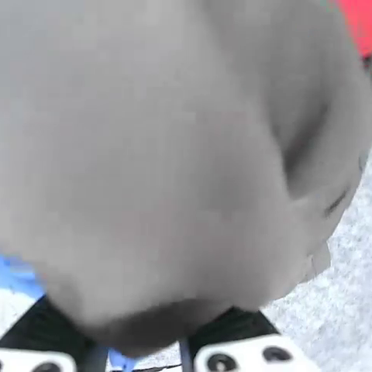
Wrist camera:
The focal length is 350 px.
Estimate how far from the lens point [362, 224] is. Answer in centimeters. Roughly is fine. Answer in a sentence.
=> From the viewpoint of this photo, point [362, 224] is 21 centimeters away.
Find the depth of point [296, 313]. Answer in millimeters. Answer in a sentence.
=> The distance from the camera to point [296, 313] is 251 millimeters.
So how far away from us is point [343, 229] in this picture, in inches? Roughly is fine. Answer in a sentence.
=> From where the picture was taken, point [343, 229] is about 8 inches away.
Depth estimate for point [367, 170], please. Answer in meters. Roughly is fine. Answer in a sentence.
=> Point [367, 170] lies at roughly 0.19 meters from the camera.
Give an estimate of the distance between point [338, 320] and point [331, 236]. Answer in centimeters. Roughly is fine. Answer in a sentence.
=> Going straight from point [338, 320] to point [331, 236] covers 8 centimeters.
